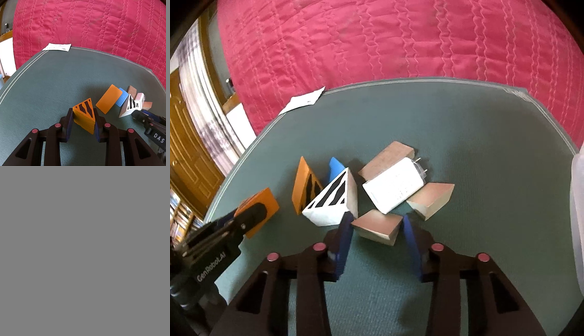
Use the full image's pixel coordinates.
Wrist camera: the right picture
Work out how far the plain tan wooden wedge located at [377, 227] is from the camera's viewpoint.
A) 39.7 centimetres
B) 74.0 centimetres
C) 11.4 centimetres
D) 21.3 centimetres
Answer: C
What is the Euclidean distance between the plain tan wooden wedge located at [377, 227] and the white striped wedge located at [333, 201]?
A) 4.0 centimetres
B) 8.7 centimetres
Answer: A
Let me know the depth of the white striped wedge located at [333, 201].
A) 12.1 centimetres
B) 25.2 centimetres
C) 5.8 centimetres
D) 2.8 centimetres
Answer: A
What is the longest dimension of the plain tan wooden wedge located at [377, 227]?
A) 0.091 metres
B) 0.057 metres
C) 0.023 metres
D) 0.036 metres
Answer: D
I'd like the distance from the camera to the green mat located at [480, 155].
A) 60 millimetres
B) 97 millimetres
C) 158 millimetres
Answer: C
